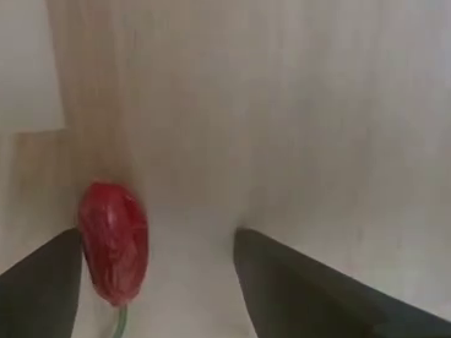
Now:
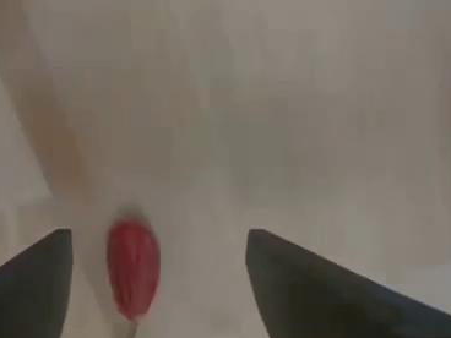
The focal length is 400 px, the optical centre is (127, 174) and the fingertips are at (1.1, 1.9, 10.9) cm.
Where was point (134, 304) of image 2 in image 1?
[117, 287]
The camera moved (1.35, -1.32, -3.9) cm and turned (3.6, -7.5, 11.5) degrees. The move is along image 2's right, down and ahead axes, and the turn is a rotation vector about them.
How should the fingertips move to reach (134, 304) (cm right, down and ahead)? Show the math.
Match in image 1: (117, 287)
Lens distortion: small
Corrected for the turn = (117, 287) rotated by (-3.6, 7.5, -11.5) degrees = (196, 310)
Shift in x = 196 - 134 = 62 px
Pixels from centre = 196 - 127 = 69 px
Depth = (focal length * move right - pixels from centre * move ahead) / shift = (400 * 1.35 - 69 * (-3.9)) / 62 = (540 - (-269.1)) / 62 = 809.1 / 62 = 13.1 cm
Right of the camera = (x - centre x) * depth / focal length = (134 - 127) * 13.1 / 400 = 0.2 cm
Down from the camera = (y - centre y) * depth / focal length = (304 - 174) * 13.1 / 400 = 4.3 cm
From the fingertips = (right, down, depth) - fingertips = (0.2, 4.3, 13.1) - (1.1, 1.9, 10.9) = (-0.9, 2.4, 2.2) cm
Would the fingertips close on that exact spot? no
